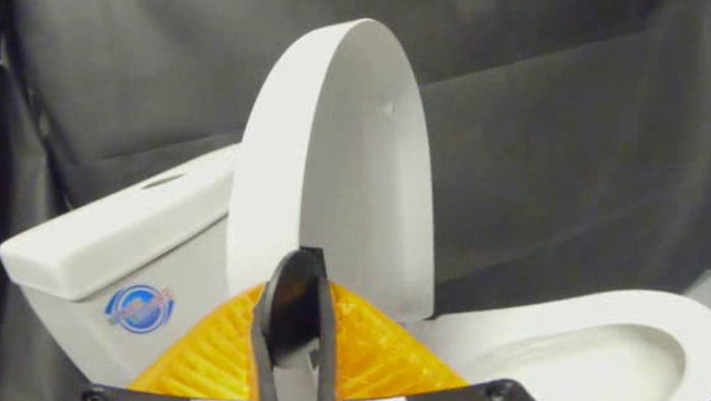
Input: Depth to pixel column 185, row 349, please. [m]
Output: 0.099 metres
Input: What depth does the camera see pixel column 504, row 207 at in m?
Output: 0.702 metres
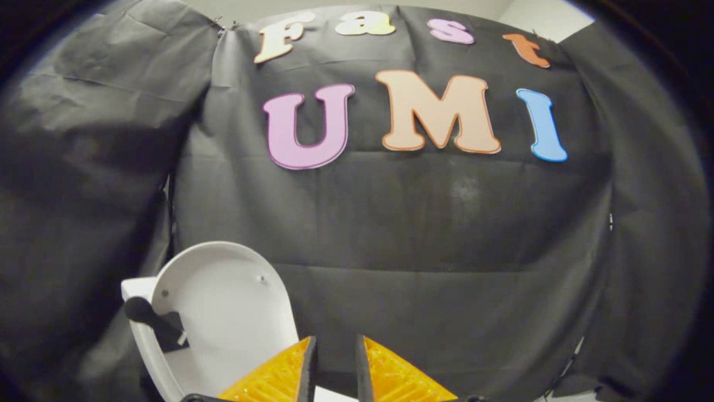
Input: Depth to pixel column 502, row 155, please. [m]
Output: 0.636 metres
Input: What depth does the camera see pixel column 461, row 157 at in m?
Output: 0.654 metres
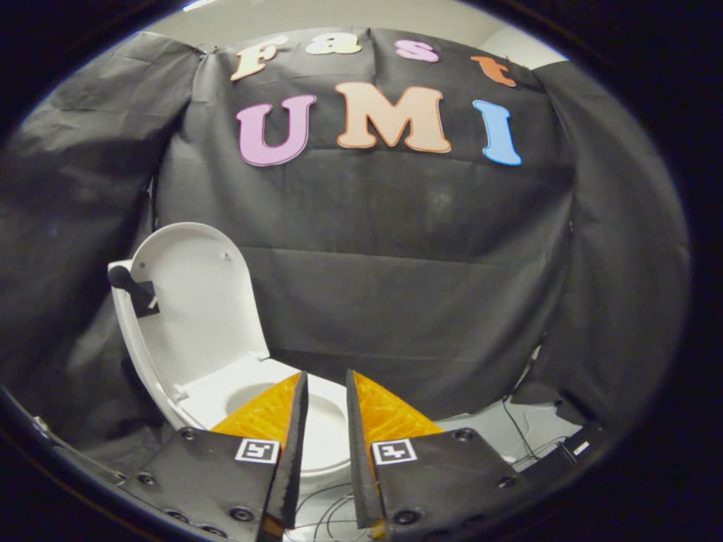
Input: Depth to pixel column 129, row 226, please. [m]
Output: 0.560 metres
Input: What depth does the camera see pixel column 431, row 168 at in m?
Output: 0.657 metres
